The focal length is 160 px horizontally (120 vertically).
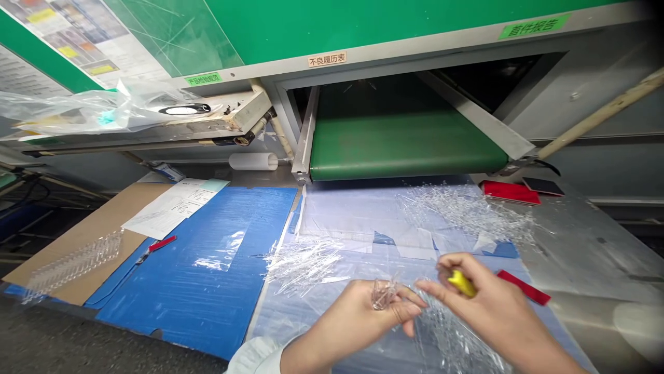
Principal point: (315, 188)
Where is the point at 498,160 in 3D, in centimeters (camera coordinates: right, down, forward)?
(39.8, -8.2, 35.5)

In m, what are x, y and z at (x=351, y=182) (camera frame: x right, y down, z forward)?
(0.116, -0.029, 0.529)

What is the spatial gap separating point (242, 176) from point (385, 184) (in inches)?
20.48

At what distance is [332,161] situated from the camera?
1.354ft

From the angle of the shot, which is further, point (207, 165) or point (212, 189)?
point (207, 165)

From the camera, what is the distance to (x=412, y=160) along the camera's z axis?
38.0 cm

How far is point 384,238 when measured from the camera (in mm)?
384

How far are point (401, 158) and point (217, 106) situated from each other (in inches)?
19.02

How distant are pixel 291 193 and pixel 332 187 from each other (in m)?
0.14

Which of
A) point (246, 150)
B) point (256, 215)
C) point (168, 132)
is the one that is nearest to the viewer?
point (168, 132)

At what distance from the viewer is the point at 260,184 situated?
624 mm

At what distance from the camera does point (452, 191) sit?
1.426ft

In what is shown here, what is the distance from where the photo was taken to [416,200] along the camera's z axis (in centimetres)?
44.4

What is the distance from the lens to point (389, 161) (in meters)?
0.39

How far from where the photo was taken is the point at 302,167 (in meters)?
0.41

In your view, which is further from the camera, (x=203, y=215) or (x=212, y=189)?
(x=212, y=189)

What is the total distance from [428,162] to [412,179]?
14.0 centimetres

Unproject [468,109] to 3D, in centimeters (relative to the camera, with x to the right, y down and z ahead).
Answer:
(40.8, -27.9, 43.6)

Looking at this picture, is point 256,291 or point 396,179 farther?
point 396,179

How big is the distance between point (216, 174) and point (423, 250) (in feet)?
2.58

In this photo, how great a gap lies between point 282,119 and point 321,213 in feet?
1.25

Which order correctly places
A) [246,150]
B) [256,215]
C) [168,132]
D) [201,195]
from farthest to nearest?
[246,150] > [201,195] > [256,215] > [168,132]

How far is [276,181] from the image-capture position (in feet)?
2.09
